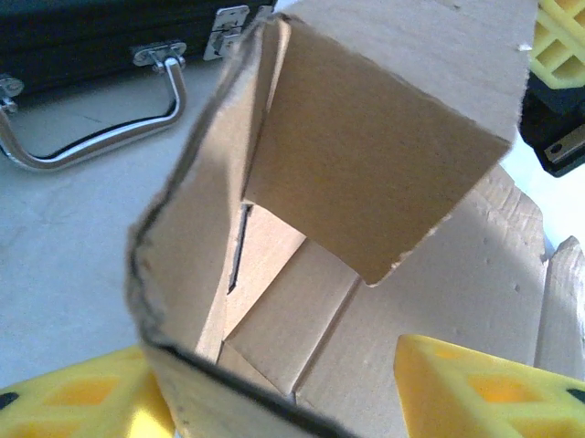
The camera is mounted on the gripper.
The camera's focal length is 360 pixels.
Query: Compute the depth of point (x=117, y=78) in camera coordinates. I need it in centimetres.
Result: 21.4
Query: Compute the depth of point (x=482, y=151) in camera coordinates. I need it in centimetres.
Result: 6.2
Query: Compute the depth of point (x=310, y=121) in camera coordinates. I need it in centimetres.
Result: 7.5
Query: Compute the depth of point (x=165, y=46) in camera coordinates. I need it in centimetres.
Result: 21.1
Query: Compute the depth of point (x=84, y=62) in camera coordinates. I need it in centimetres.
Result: 18.4
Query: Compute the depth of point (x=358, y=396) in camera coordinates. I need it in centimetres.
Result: 20.7
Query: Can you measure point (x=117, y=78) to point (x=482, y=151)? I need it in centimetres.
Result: 21.7
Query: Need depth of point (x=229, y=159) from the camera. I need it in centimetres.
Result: 7.1
